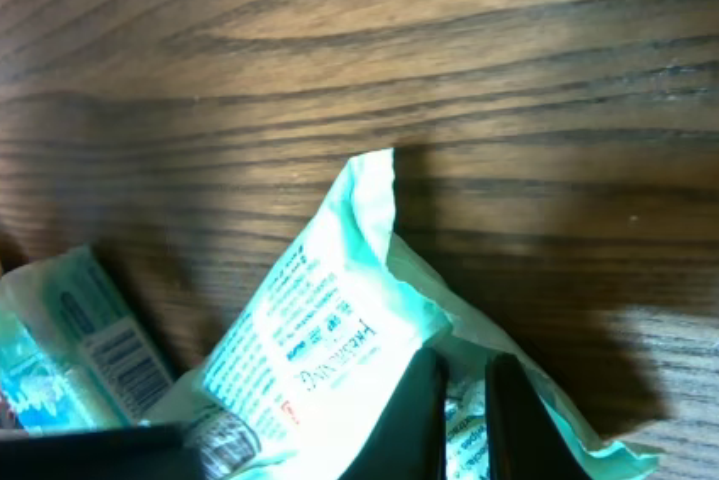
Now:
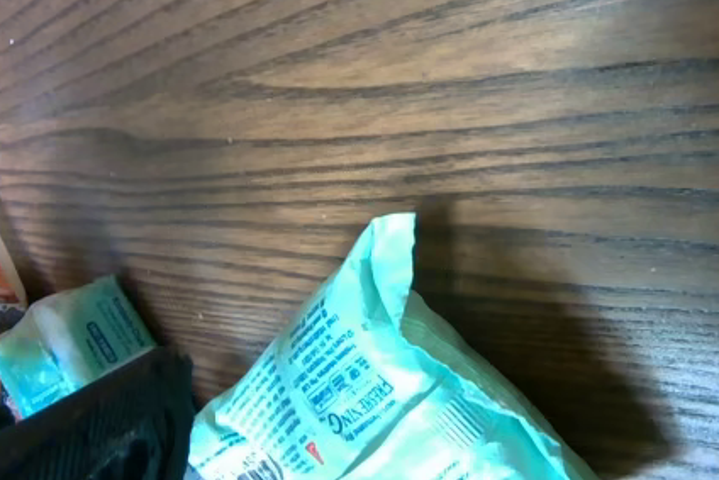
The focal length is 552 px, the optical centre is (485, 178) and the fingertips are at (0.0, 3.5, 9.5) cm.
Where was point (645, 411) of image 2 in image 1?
[629, 365]
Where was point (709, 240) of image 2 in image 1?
[691, 183]
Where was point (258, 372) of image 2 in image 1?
[235, 332]
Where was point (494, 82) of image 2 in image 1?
[464, 22]
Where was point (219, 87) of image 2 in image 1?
[181, 42]
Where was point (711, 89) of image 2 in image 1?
[692, 19]
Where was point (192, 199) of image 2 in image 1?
[162, 163]
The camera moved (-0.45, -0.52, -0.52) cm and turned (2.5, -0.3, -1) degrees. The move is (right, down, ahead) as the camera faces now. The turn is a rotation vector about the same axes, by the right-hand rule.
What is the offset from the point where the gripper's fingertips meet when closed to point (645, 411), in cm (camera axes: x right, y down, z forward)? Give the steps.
Match in image 1: (629, 365)
Lens distortion: small
With the camera's turn undone = (629, 365) rotated by (-2.5, 0.3, 1) degrees = (631, 395)
Disparity in y = 395 - 411 = -16 px
Pixels from centre = 395 - 178 = 217 px
Depth = (focal length * move down - pixels from centre * move ahead) / disparity = (552 * (-0.52) - 217 * (-0.52)) / (-16) = (-287.04 - (-112.84)) / (-16) = -174.2 / (-16) = 10.9 cm
Right of the camera = (x - centre x) * depth / focal length = (645 - 485) * 10.9 / 552 = 3.2 cm
Down from the camera = (y - centre y) * depth / focal length = (411 - 178) * 10.9 / 552 = 4.6 cm
Offset = (right, down, depth) - fingertips = (3.2, 4.6, 10.9) - (0.0, 3.5, 9.5) = (3.2, 1.1, 1.4) cm
Would closing now pinch that exact spot? maybe
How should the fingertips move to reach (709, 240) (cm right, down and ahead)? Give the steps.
Match in image 1: (691, 183)
Lens distortion: small
With the camera's turn undone = (691, 183) rotated by (-2.5, 0.3, 1) degrees = (694, 211)
Disparity in y = 211 - 240 = -29 px
Pixels from centre = 211 - 178 = 33 px
Depth = (focal length * move down - pixels from centre * move ahead) / disparity = (552 * (-0.52) - 33 * (-0.52)) / (-29) = (-287.04 - (-17.16)) / (-29) = -269.88 / (-29) = 9.3 cm
Right of the camera = (x - centre x) * depth / focal length = (709 - 485) * 9.3 / 552 = 3.8 cm
Down from the camera = (y - centre y) * depth / focal length = (240 - 178) * 9.3 / 552 = 1.0 cm
Offset = (right, down, depth) - fingertips = (3.8, 1.0, 9.3) - (0.0, 3.5, 9.5) = (3.8, -2.5, -0.2) cm
Would closing now pinch that exact spot? no
